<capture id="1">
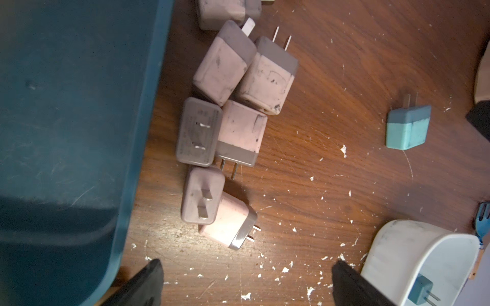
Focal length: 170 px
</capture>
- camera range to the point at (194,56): 14.4cm.
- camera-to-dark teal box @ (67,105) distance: 12.4cm.
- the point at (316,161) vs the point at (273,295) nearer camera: The point at (316,161).
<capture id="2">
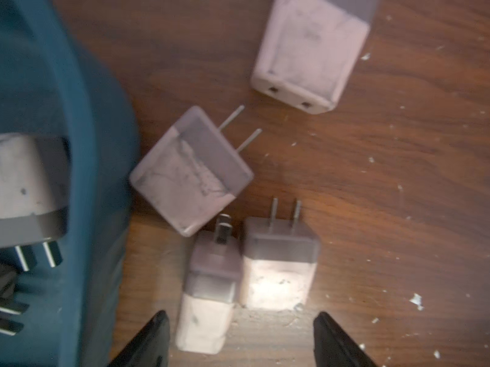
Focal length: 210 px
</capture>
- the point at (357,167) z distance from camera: 12.5cm.
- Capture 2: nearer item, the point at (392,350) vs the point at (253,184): The point at (253,184).
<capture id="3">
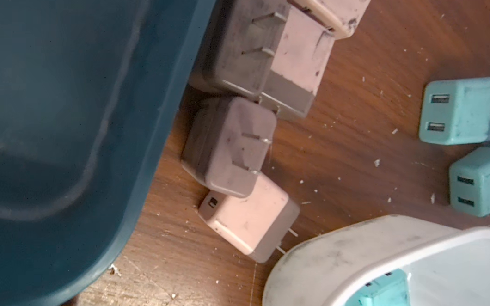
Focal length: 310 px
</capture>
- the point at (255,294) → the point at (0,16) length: 21.4cm.
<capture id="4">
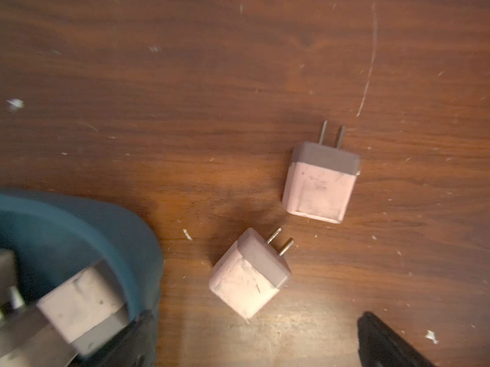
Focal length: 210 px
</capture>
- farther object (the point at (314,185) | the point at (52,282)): The point at (52,282).
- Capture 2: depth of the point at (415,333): 16.1cm.
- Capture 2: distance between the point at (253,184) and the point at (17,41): 12.8cm.
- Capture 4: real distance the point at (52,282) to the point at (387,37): 29.4cm.
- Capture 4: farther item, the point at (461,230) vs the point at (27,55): The point at (461,230).
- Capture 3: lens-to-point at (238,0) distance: 13.1cm.
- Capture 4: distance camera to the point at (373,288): 16.5cm.
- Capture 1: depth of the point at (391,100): 22.6cm.
